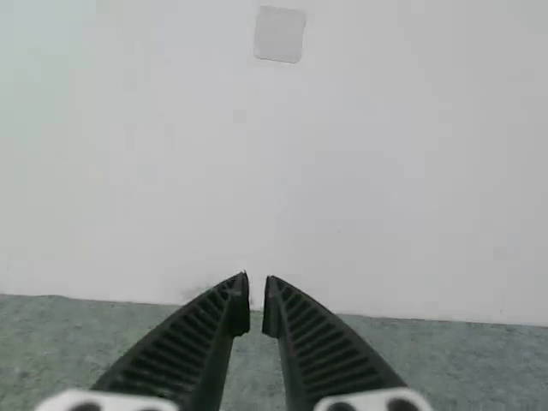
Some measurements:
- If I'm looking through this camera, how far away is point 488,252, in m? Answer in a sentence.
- The camera sees point 488,252 at a depth of 0.515 meters.
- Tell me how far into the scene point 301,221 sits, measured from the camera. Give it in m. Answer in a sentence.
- Looking through the camera, point 301,221 is about 0.524 meters away.
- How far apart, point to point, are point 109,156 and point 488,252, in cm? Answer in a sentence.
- The distance from point 109,156 to point 488,252 is 52.4 centimeters.
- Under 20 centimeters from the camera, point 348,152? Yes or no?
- no
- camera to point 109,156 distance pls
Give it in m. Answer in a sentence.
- Point 109,156 appears at a camera distance of 0.525 meters.
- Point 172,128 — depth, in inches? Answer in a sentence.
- Relative to the camera, point 172,128 sits at a depth of 20.0 inches.
